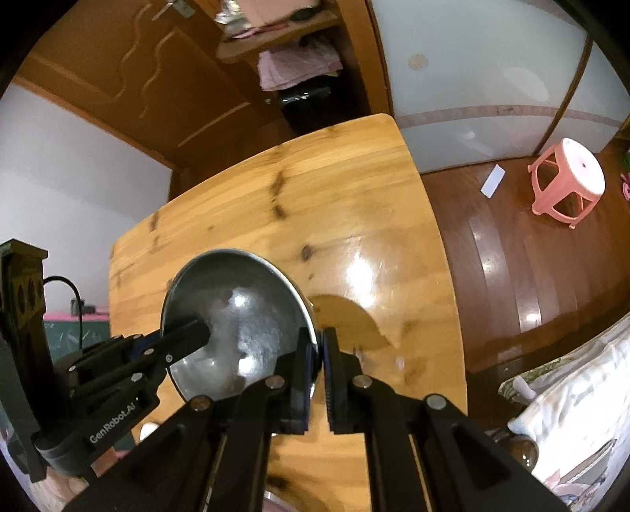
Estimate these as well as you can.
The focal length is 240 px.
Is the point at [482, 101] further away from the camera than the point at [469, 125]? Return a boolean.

false

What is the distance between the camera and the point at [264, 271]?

14.8 centimeters

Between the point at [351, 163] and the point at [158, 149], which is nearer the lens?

the point at [351, 163]

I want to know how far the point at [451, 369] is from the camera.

19.4 centimeters

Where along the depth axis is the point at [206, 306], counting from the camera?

15.7 centimeters

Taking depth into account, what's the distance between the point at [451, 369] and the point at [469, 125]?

79.4 centimeters

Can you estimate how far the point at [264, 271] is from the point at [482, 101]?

80.3 centimeters

